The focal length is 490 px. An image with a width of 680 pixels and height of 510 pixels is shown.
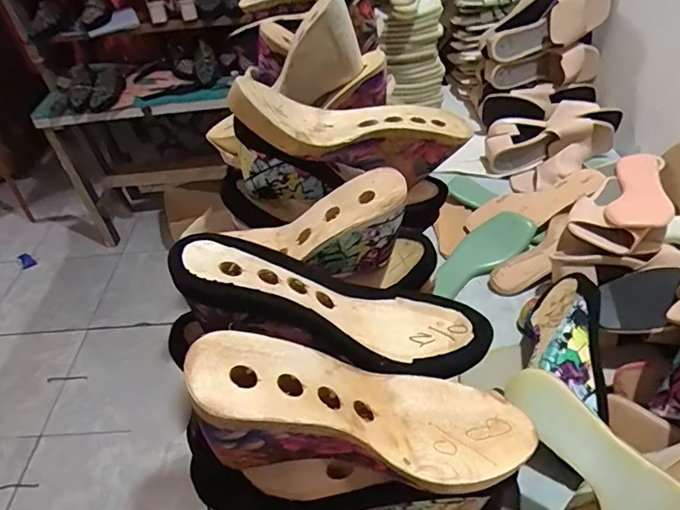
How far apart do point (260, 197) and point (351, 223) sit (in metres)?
0.156

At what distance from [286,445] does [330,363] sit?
6.1 centimetres

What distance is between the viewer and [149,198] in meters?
2.079

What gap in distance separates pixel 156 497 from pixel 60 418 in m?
0.426

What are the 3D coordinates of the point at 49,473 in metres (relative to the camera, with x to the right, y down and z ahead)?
(-0.771, 0.581, 1.298)

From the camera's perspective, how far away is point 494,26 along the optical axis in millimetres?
1008

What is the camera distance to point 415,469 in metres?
0.313

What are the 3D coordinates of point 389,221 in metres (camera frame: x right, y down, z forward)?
(0.043, -0.028, 0.421)

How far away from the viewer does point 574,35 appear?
0.942 m

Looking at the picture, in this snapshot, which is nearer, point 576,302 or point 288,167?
point 288,167

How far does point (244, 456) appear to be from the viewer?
295mm

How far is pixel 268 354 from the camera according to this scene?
0.959 ft

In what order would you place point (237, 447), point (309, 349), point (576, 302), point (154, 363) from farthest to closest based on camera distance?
point (154, 363), point (576, 302), point (309, 349), point (237, 447)

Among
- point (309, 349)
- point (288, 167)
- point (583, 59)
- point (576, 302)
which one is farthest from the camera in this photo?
point (583, 59)

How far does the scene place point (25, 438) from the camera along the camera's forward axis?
1.379 meters

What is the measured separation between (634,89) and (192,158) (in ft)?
4.855

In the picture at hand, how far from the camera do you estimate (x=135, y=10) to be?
1453 mm

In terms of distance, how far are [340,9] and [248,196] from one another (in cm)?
22.0

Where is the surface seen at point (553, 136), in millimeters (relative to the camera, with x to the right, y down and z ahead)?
(386, -214, 884)

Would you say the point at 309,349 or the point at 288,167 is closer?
the point at 309,349

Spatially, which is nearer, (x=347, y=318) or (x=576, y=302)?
(x=347, y=318)

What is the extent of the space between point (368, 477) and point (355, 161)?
12.08 inches

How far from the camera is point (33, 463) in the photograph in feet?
4.329
